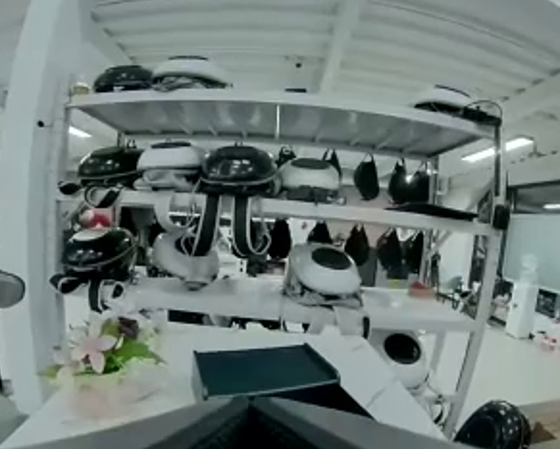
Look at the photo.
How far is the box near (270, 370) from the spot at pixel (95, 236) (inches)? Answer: Around 45.0 in, point to point.
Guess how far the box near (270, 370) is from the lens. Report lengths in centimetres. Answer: It's about 49.0 cm away.
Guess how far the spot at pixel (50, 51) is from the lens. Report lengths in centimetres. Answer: Depth: 101.3 cm.
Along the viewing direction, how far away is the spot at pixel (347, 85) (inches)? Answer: I'd say 119.4 in.
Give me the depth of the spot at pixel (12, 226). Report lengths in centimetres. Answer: Roughly 98.4 cm from the viewpoint.
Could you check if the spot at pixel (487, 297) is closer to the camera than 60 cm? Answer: no
